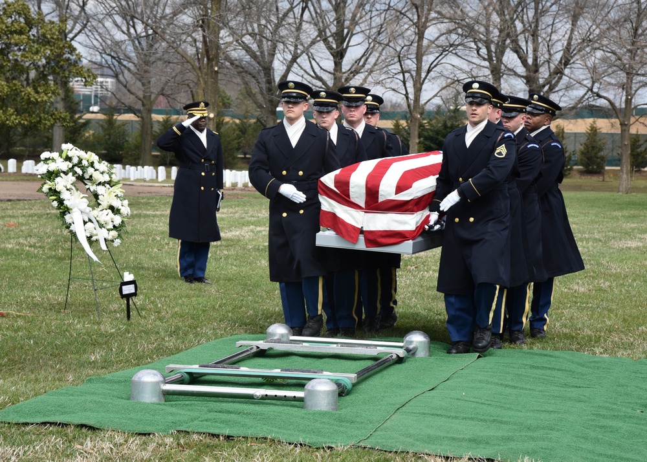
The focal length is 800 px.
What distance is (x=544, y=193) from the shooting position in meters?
6.89

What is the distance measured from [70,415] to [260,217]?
46.2 feet

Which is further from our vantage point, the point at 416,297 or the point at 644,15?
the point at 644,15

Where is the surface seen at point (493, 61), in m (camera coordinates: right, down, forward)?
(6.35, -6.32, 29.95)

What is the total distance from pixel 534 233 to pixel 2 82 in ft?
61.4

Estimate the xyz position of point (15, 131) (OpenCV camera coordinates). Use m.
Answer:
(-15.57, -5.03, 40.56)

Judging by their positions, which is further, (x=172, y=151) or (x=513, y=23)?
(x=513, y=23)

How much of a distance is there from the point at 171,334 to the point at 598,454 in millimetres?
4013

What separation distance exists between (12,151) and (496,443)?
4153 centimetres

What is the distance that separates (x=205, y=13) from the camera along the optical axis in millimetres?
21859

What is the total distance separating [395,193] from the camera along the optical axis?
5.95 metres

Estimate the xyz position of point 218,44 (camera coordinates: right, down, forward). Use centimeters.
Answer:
(-290, -515, 2211)

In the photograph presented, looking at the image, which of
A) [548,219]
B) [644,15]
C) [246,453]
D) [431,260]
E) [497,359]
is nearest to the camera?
[246,453]

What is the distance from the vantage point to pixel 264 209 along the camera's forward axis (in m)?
20.2

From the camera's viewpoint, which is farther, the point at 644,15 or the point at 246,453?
the point at 644,15

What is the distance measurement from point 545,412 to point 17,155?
41130mm

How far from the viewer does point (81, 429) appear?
12.8ft

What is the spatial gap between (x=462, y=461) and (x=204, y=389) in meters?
1.56

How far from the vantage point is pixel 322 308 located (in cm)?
650

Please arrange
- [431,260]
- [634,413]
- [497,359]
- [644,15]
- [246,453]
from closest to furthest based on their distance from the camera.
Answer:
[246,453] < [634,413] < [497,359] < [431,260] < [644,15]

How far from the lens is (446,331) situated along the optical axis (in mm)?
7016

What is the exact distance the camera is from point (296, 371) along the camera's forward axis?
15.2 feet

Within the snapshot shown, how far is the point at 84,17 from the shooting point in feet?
117
